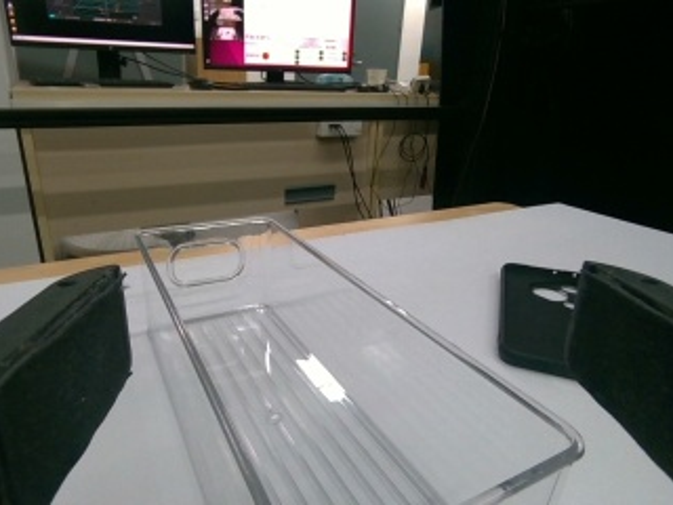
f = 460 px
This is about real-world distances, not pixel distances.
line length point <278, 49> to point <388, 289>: 1.65 meters.
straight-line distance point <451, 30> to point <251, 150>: 0.75 meters.
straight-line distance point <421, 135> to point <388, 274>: 1.58 meters.
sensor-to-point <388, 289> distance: 0.41 meters.
